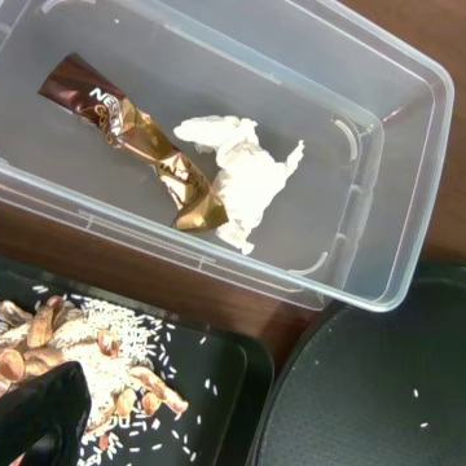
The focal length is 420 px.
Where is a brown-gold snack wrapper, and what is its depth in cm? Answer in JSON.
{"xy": [75, 86], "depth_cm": 27.4}
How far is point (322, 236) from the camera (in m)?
0.366
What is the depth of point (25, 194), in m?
0.292
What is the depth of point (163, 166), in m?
0.304
